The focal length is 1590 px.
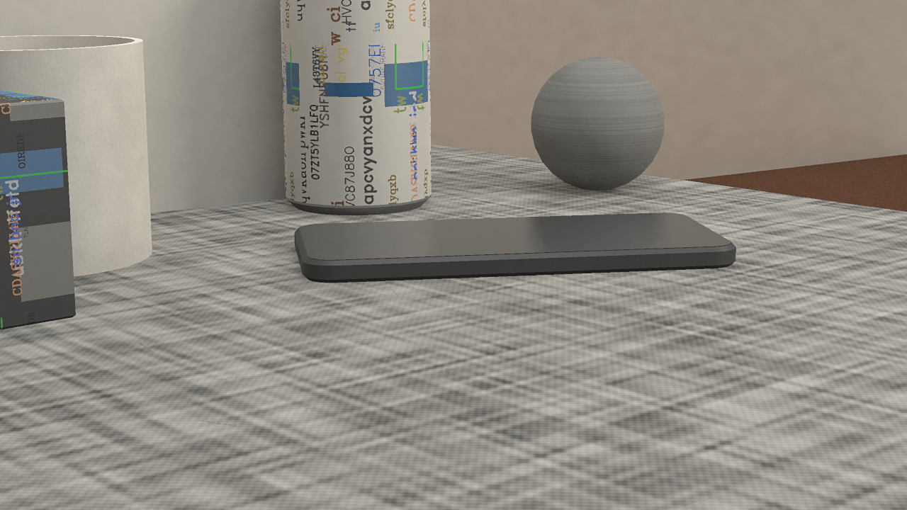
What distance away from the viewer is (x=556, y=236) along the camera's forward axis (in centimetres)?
59.9

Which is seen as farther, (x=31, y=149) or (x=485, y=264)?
(x=485, y=264)

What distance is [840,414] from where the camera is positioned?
0.40 m

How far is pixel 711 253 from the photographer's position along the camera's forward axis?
1.891 feet

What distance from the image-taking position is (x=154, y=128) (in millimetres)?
700

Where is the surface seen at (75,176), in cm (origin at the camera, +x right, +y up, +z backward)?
(-13.5, 2.8, -56.7)

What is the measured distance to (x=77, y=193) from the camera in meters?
0.57

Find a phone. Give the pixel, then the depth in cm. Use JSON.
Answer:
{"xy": [508, 247], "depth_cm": 57.8}

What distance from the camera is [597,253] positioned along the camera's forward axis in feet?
1.87

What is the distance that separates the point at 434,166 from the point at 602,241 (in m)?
0.26

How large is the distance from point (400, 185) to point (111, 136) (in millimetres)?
157

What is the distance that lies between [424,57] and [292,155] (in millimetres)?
72

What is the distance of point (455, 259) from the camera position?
563mm

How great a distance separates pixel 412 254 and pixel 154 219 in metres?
0.17

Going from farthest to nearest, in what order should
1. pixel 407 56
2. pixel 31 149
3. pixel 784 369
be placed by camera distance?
pixel 407 56 > pixel 31 149 > pixel 784 369

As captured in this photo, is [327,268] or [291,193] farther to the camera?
[291,193]

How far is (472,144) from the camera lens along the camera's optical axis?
15.027 feet

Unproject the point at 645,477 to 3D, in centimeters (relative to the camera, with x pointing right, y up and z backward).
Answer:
(4.3, -5.0, -35.6)
